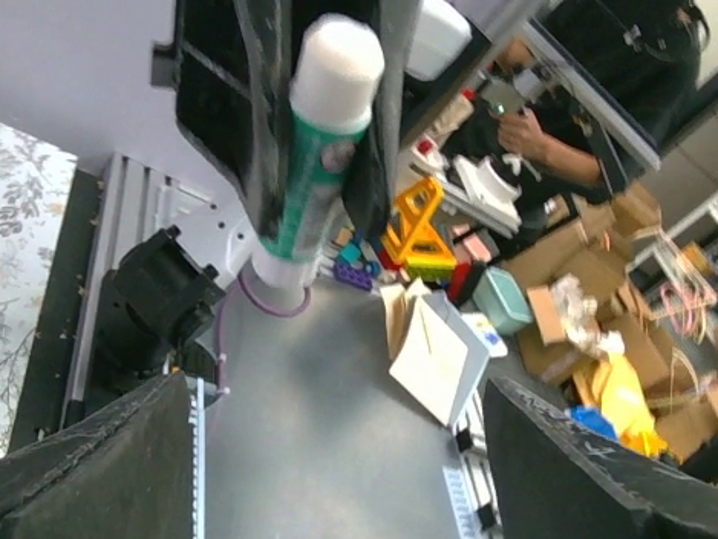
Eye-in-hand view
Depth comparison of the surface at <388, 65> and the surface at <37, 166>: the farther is the surface at <37, 166>.
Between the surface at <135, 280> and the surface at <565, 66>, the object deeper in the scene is the surface at <565, 66>.
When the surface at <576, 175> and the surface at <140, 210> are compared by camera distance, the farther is the surface at <576, 175>.
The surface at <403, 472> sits 774 mm from the camera.
